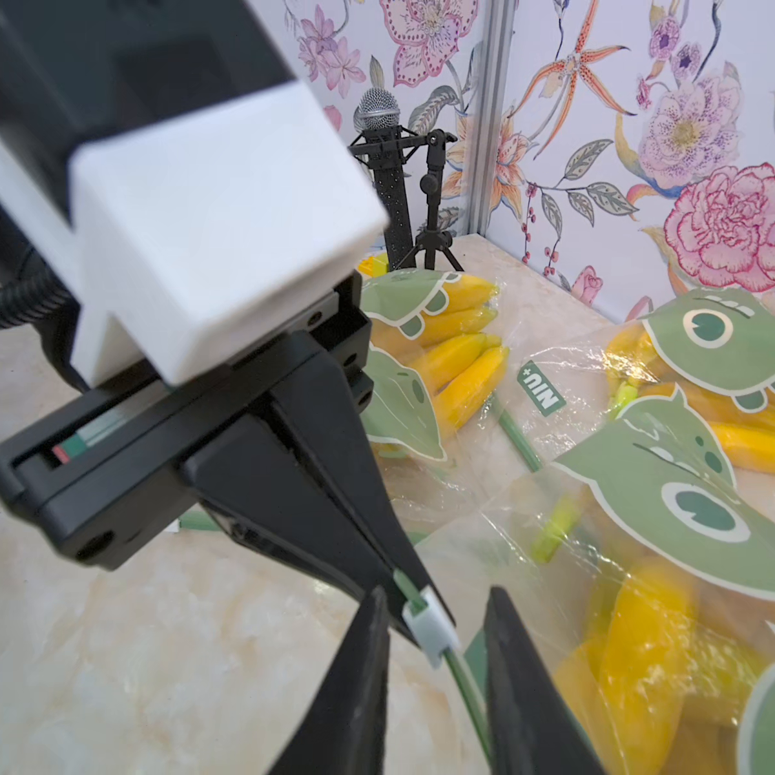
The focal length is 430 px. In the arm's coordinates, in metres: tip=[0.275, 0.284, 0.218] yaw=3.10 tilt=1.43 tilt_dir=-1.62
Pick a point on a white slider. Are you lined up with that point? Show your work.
White slider: pixel (427, 627)
Spot straight below the gripper: (440, 653)
Offset right in the picture ≈ -0.003 m
Offset up in the picture ≈ 0.004 m
Picture right, in the arm's axes = (cos(yaw), sin(yaw)) = (cos(3.10), sin(3.10)) = (-0.999, 0.042)
Picture up, in the arm's axes = (-sin(yaw), cos(yaw)) = (-0.042, -0.999)
Move = offset right · picture right + offset up · picture up = -0.003 · (-0.999, 0.042) + 0.004 · (-0.042, -0.999) = (0.003, -0.004) m
Goal = tip + move = (0.275, 0.284) + (0.003, -0.004) = (0.278, 0.280) m
Length of the move = √(0.003² + (-0.004)²) = 0.005 m
Lined up (within 0.02 m)? 0.005 < 0.02, so yes
